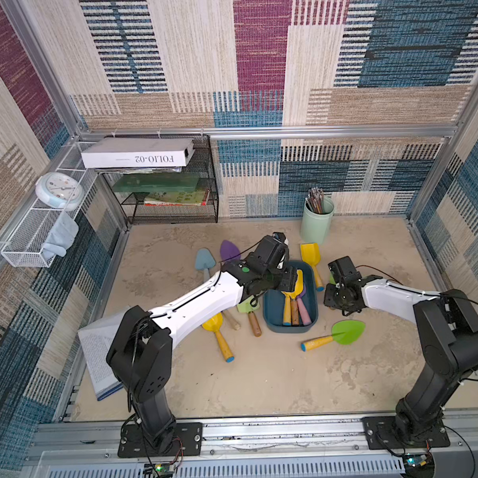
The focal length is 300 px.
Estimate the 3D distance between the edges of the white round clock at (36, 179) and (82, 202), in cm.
10.9
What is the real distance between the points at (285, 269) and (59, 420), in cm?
74.2
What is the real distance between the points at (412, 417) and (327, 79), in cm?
87.3
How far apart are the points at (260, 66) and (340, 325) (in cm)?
78.2
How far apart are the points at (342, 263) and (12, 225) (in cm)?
79.1
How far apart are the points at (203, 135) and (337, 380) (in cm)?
82.2
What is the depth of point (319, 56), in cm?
80.4
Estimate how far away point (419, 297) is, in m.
0.56
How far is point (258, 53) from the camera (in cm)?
79.3
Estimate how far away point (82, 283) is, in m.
0.98
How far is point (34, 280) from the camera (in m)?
0.77
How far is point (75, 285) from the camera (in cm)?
94.1
